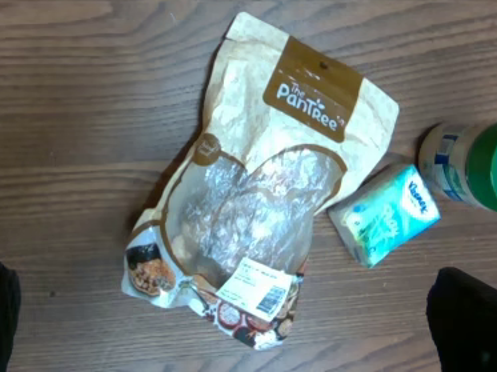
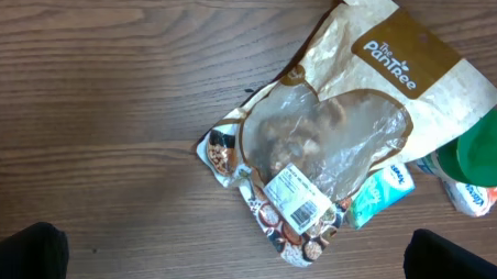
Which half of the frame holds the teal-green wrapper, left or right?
Right.
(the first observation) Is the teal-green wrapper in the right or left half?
Right.
